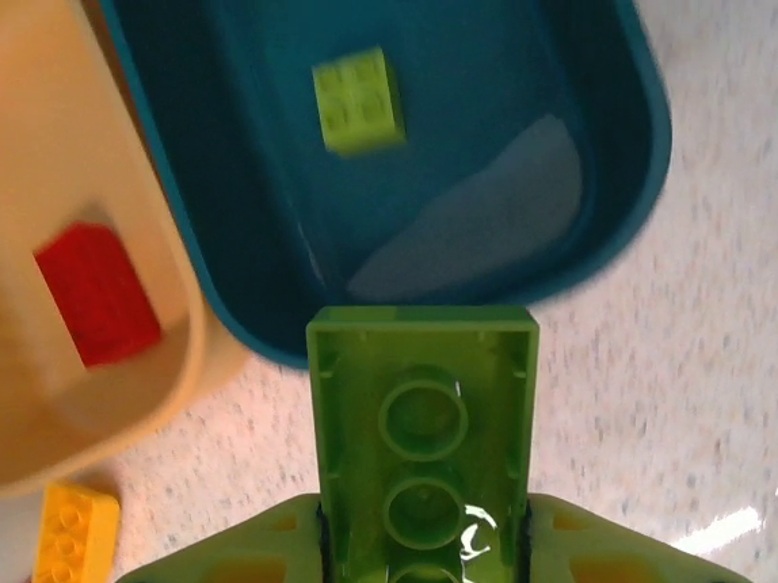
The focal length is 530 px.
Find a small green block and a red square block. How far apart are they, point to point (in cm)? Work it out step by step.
Small green block: pixel (355, 87), depth: about 21.7 cm
Red square block: pixel (90, 277), depth: about 25.0 cm
Gap in the image plane: about 15.0 cm
Depth gap = 25.0 - 21.7 = 3.3 cm
Total distance = sqrt(gap in the image plane^2 + depth gap^2) = sqrt(15.0^2 + 3.3^2) = 15.4 cm
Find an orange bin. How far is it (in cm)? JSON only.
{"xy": [67, 162], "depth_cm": 27.6}
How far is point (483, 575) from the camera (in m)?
0.09
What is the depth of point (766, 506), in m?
0.21
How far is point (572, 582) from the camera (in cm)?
6.3
